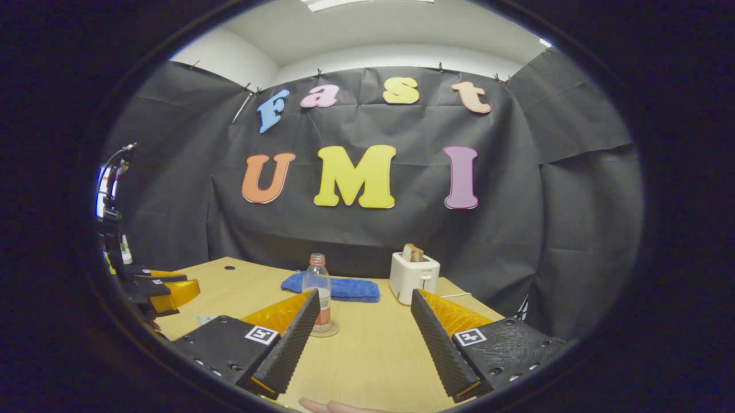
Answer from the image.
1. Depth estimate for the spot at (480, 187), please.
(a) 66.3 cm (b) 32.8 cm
a
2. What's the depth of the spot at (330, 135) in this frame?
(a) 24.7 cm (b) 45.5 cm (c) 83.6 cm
c
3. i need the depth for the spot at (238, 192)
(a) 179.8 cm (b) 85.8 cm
b
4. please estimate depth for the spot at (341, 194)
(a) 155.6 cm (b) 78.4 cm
b
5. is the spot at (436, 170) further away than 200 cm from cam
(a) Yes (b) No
b
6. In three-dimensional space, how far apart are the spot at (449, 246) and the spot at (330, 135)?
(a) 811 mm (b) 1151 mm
a
